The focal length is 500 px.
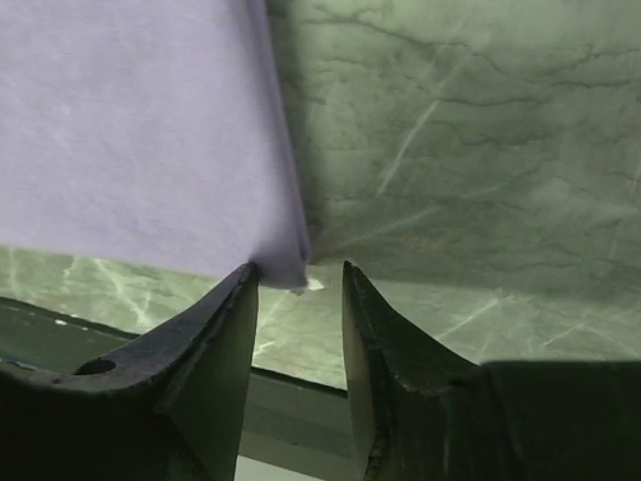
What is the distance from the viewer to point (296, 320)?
187mm

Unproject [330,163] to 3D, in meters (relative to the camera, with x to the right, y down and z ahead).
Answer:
(0.003, -0.019, 0.125)

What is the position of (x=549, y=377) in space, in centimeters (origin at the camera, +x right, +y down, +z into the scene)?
(1.5, 0.9, 3.4)

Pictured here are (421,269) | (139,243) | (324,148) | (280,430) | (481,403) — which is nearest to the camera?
(481,403)

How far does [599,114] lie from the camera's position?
0.10 m

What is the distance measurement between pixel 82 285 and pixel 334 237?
4.94 inches

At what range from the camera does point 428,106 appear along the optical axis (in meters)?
0.11

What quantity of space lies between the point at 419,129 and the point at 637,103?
0.04 metres

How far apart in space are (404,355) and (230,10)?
0.07 m

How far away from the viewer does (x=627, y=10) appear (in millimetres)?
82

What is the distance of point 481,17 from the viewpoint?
0.09 meters

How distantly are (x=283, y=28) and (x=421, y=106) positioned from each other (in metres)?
0.03

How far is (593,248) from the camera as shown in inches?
4.88

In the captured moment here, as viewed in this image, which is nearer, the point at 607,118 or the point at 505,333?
the point at 607,118

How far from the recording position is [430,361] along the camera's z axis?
0.262 ft

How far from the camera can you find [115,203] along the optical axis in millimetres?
158

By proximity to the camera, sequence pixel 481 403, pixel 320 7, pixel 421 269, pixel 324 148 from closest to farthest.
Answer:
1. pixel 481 403
2. pixel 320 7
3. pixel 324 148
4. pixel 421 269

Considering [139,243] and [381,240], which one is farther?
[139,243]

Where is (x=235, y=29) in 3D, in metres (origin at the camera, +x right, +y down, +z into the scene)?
(-0.018, -0.044, 0.102)

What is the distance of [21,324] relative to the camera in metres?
0.26

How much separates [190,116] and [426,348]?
7.9 centimetres

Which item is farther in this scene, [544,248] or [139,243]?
[139,243]
